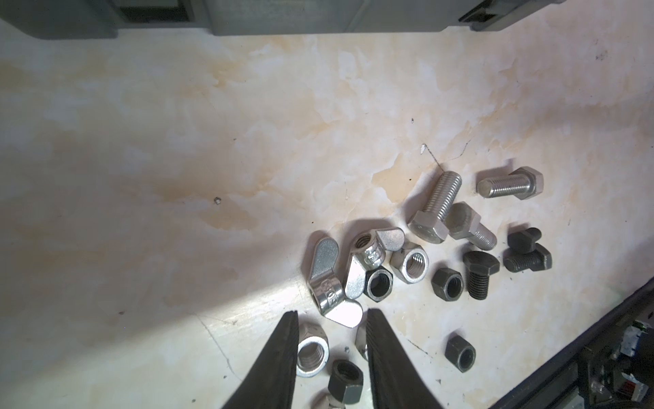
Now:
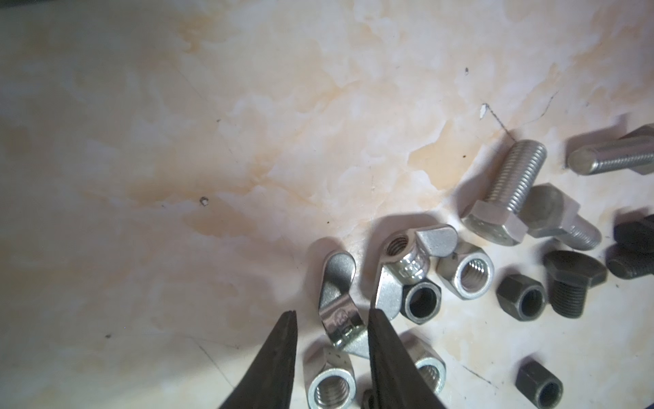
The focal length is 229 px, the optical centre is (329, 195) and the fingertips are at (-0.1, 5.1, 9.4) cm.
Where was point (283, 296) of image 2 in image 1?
[275, 279]
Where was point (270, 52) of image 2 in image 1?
[278, 94]
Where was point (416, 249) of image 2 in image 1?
[376, 243]
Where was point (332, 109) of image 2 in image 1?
[320, 138]
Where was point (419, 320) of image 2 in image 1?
[377, 299]
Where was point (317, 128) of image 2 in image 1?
[308, 151]
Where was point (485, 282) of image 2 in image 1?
[423, 270]
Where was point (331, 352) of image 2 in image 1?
[311, 326]
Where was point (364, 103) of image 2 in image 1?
[343, 136]
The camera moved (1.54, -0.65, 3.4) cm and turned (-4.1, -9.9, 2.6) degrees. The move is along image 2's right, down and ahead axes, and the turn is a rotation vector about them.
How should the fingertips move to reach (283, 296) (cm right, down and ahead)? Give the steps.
Same point in image 1: (275, 279)
Lens distortion: small
Without the rotation = (275, 279) rotated by (4.1, 9.9, -2.6) degrees = (320, 260)
Shift in x = 320 - 283 = 37 px
Pixels from centre = 320 - 329 = -9 px
Depth = (focal length * move right - pixels from centre * move ahead) / shift = (229 * 1.54 - (-9) * 3.4) / 37 = (352.66 - (-30.6)) / 37 = 383.26 / 37 = 10.4 cm
Right of the camera: about -2.1 cm
Down from the camera: about 4.3 cm
Offset = (right, down, depth) - fingertips = (-2.1, 4.3, 10.4) - (-0.1, 5.1, 9.4) = (-2.0, -0.8, 1.0) cm
If I closed now, would that point be between the fingertips? maybe
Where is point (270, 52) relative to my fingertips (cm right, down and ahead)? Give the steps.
Same point in image 1: (278, 94)
Lens distortion: small
Without the rotation = (278, 94) rotated by (4.1, 9.9, -2.6) degrees = (312, 78)
Shift in x = 312 - 270 = 42 px
Pixels from centre = 312 - 329 = -17 px
Depth = (focal length * move right - pixels from centre * move ahead) / shift = (229 * 1.54 - (-17) * 3.4) / 42 = (352.66 - (-57.8)) / 42 = 410.46 / 42 = 9.8 cm
Right of the camera: about -2.5 cm
Down from the camera: about -5.7 cm
Offset = (right, down, depth) - fingertips = (-2.5, -5.7, 9.8) - (-0.1, 5.1, 9.4) = (-2.4, -10.8, 0.4) cm
If I closed now, would that point be between the fingertips? no
